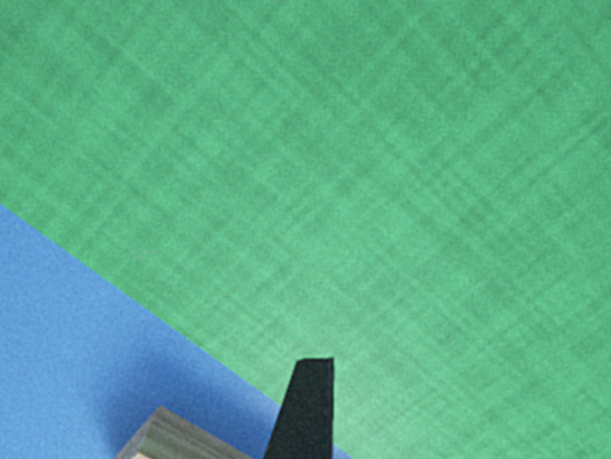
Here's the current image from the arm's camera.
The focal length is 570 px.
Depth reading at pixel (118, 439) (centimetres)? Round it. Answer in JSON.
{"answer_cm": 22}
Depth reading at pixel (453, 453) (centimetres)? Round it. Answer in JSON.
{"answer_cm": 21}
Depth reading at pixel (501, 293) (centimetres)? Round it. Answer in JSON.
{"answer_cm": 18}
